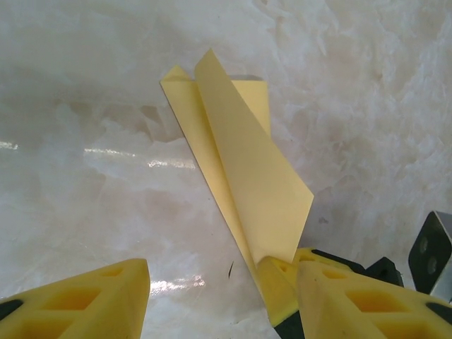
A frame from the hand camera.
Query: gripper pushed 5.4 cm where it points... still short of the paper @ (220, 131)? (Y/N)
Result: Y
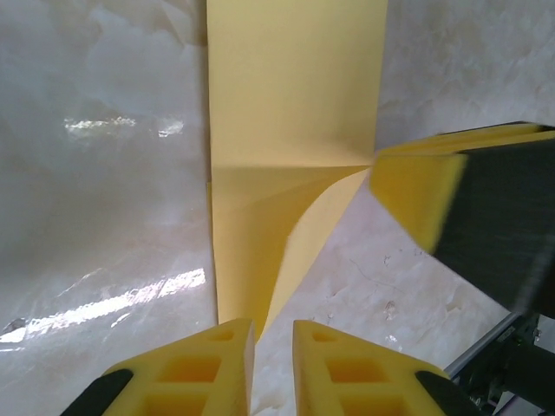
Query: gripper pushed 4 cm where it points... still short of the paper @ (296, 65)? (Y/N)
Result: Y
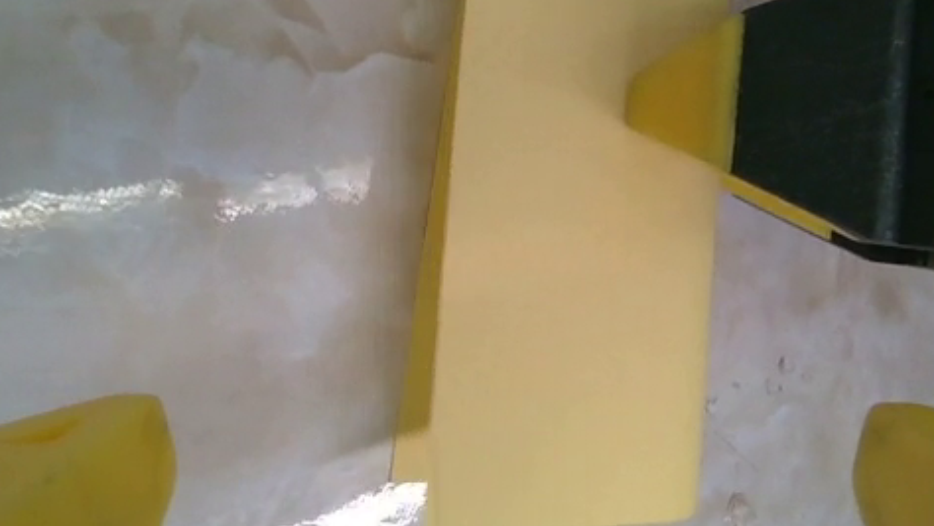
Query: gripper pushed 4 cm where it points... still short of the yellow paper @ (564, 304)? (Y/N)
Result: Y
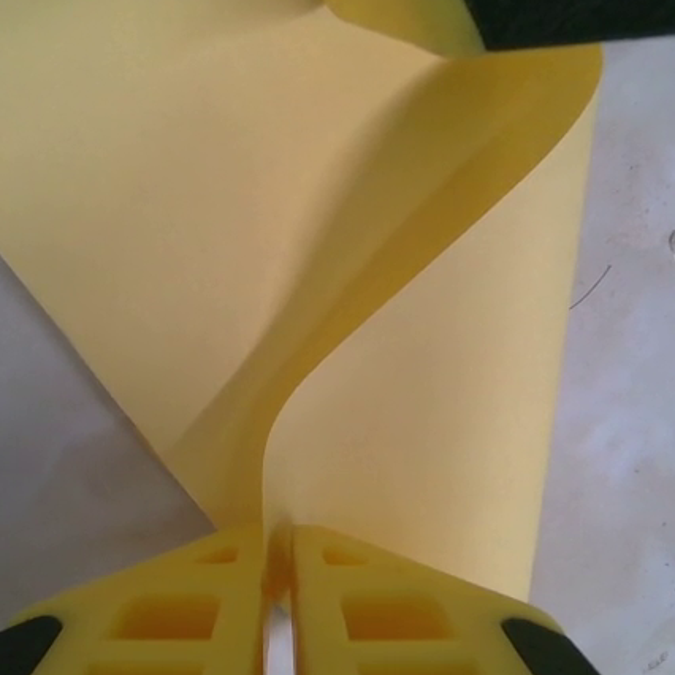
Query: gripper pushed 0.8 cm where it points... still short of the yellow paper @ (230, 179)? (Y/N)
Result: Y
